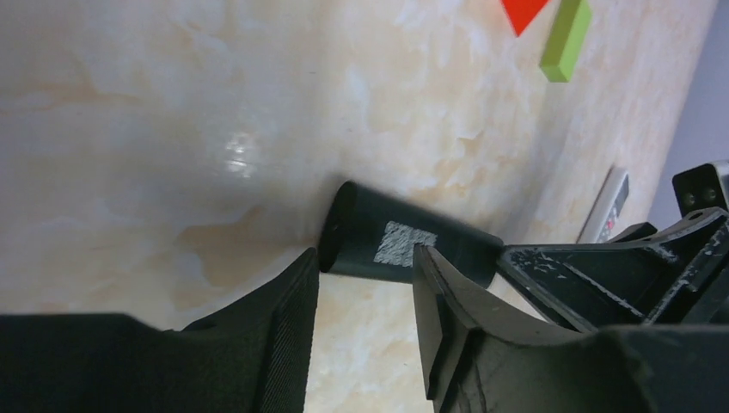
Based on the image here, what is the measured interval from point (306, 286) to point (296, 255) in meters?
0.042

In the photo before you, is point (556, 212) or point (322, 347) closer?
point (322, 347)

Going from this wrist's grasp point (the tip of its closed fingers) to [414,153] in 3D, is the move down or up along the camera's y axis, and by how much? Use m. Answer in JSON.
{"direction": "up", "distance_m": 0.046}

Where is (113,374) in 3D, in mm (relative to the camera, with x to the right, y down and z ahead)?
(-22, 14, 32)

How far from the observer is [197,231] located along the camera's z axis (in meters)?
0.123

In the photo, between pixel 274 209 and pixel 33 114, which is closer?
pixel 33 114

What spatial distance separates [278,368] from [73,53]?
3.57 inches

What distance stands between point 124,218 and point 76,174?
0.017m

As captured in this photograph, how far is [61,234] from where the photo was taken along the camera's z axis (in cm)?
9.8

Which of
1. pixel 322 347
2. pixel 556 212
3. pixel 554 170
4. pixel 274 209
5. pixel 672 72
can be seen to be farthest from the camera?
pixel 672 72

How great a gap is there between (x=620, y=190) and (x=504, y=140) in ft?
0.871

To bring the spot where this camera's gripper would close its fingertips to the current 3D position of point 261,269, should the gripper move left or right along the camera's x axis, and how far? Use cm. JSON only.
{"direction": "left", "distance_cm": 4.2}

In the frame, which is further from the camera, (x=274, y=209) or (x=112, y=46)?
(x=274, y=209)

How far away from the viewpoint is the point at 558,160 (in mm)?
319

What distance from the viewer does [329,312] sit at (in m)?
0.175

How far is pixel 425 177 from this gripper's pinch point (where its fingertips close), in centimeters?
6.7

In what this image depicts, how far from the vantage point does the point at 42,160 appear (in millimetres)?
92

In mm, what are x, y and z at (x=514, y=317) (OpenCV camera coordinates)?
(34, 26, 87)

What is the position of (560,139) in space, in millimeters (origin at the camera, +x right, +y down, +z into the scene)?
(160, -56, 311)

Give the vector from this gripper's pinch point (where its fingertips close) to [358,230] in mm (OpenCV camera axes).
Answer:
(-5, -10, 5)

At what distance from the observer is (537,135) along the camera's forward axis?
10.96 inches

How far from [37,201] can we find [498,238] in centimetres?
23.8

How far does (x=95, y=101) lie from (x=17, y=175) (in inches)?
0.99

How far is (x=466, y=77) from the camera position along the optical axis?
20.0 cm

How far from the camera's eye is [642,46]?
0.398m

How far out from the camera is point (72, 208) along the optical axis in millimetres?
98

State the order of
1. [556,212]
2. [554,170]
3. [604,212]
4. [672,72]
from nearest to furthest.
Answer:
1. [554,170]
2. [556,212]
3. [604,212]
4. [672,72]
